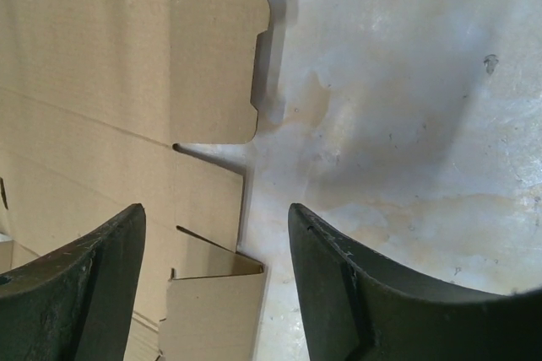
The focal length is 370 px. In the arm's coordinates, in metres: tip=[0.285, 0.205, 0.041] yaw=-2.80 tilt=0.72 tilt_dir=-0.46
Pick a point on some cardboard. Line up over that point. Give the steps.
Cardboard: pixel (105, 42)
Spot straight below the gripper: (248, 186)
Offset right in the image ≈ -0.080 m
Offset up in the image ≈ 0.061 m
Image right, in the arm's axes = (cos(yaw), sin(yaw)) = (cos(-2.80), sin(-2.80)) = (-0.942, -0.335)
Image up, in the arm's axes = (-sin(yaw), cos(yaw)) = (0.335, -0.942)
Move = offset right * image right + offset up * image up = -0.080 * (-0.942, -0.335) + 0.061 * (0.335, -0.942) = (0.096, -0.031) m
Target = tip + move = (0.285, 0.205) + (0.096, -0.031) = (0.381, 0.174) m
Length of the move = sqrt(0.096^2 + (-0.031)^2) = 0.101 m
Lined up already (within 0.02 m)? 0.101 >= 0.02, so no
